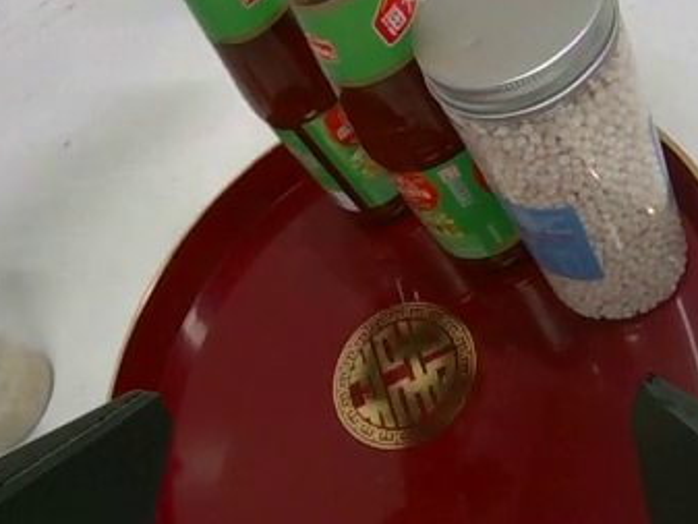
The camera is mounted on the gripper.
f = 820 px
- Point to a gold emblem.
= x=406, y=373
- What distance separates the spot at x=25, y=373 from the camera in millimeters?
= 466
